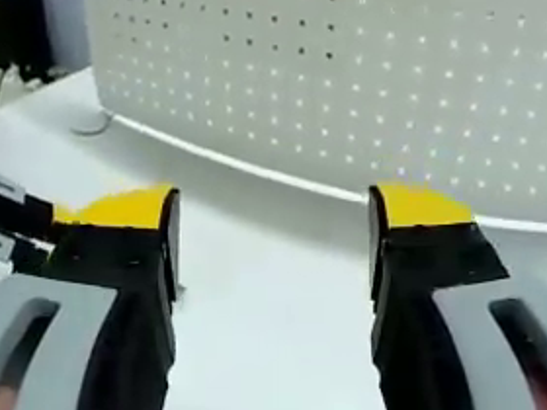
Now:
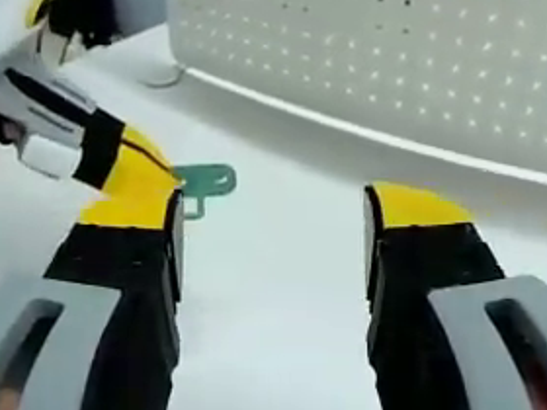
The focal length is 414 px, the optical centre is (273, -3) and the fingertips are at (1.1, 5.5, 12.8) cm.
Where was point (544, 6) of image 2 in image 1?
[472, 55]
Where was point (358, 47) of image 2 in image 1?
[281, 99]
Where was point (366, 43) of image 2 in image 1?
[289, 95]
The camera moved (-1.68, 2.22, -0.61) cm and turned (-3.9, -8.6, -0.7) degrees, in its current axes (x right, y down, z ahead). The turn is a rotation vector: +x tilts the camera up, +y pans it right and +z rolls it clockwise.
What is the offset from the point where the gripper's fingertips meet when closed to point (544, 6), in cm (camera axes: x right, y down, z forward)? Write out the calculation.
Match in image 1: (472, 55)
Lens distortion: too large to triangulate
Depth by eye ≈ 27.6 cm
Right of the camera ≈ 21.3 cm
Down from the camera ≈ 0.7 cm
From the fingertips = (right, down, depth) − fingertips = (21.3, 0.7, 27.6) − (1.1, 5.5, 12.8) = (20.2, -4.8, 14.8) cm
Between the fingers? no
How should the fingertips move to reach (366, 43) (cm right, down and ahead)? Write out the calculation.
Match in image 1: (289, 95)
Lens distortion: small
Corrected for the turn = (289, 95) rotated by (3.9, 8.6, 0.7) degrees = (350, 68)
Shift in y = 68 − 43 = 25 px
Pixels from centre = 68 − (-3) = 71 px
Depth = (focal length × move down − pixels from centre × move ahead) ÷ shift = (414 × 2.22 − 71 × (-0.61)) ÷ 25 = (919.08 − (-43.31)) ÷ 25 = 962.39 ÷ 25 = 38.5 cm
Right of the camera ≈ 8.8 cm
Down from the camera ≈ 4.4 cm
From the fingertips = (right, down, depth) − fingertips = (8.8, 4.4, 38.5) − (1.1, 5.5, 12.8) = (7.7, -1.1, 25.7) cm
Between the fingers? no
